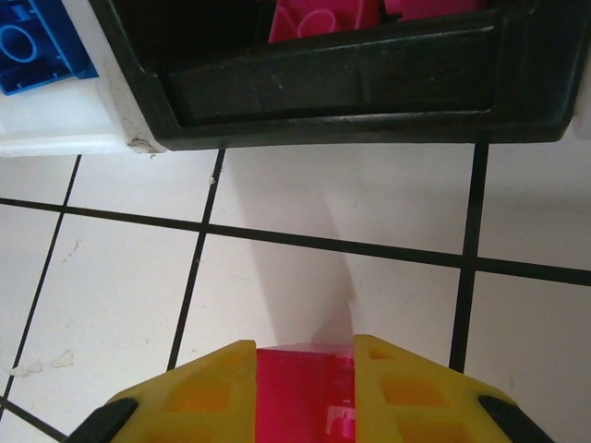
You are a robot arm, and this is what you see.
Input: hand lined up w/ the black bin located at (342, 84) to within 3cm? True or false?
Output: False
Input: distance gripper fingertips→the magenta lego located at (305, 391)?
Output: Close to 1.0cm.
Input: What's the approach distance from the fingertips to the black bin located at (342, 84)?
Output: About 3.1cm.
